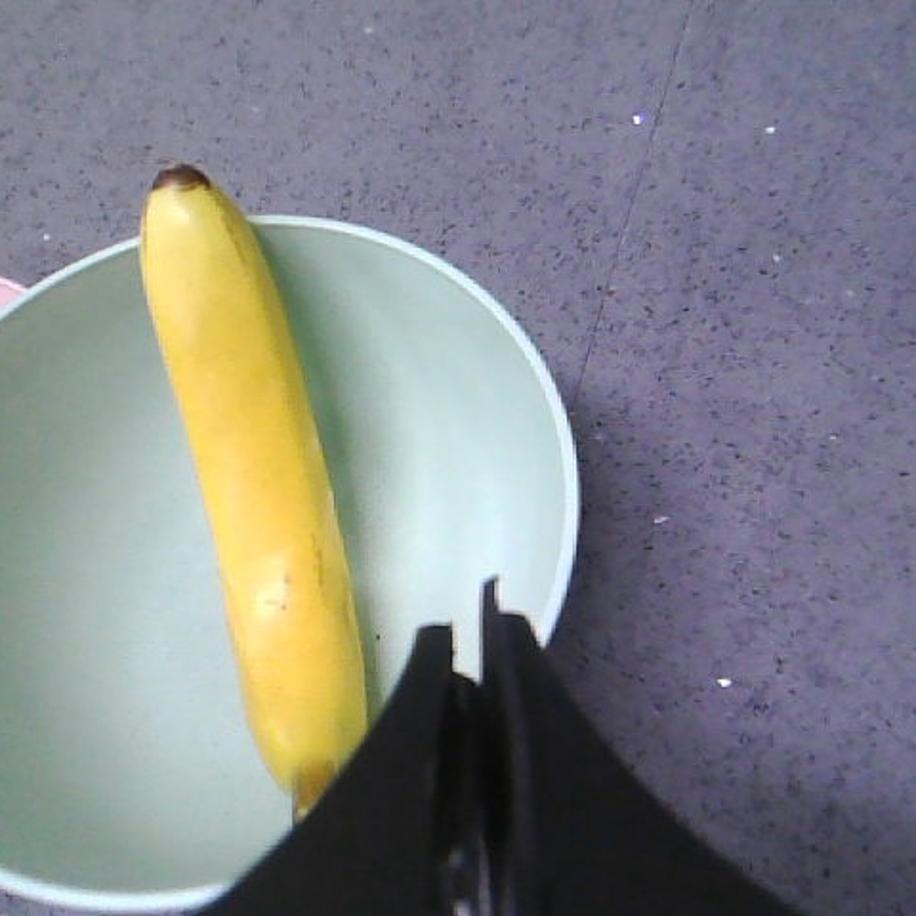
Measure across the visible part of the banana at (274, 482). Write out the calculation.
Physical span ≈ 3.7 cm
Endpoints: (204, 499), (325, 470)
Span in the image = √((325 − 204)² + (499 − 470)²) = 124 px
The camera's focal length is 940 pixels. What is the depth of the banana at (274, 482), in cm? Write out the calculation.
Distance from the camera = focal length × physical span ÷ span in the image = 940 × 3.7 ÷ 124 = 28.0 cm
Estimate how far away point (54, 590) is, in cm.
30.3
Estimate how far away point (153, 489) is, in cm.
33.2
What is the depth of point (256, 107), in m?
0.46
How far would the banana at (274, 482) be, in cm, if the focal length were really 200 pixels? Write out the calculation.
Distance from the camera = focal length × physical span ÷ span in the image = 200 × 3.7 ÷ 124 = 6.0 cm
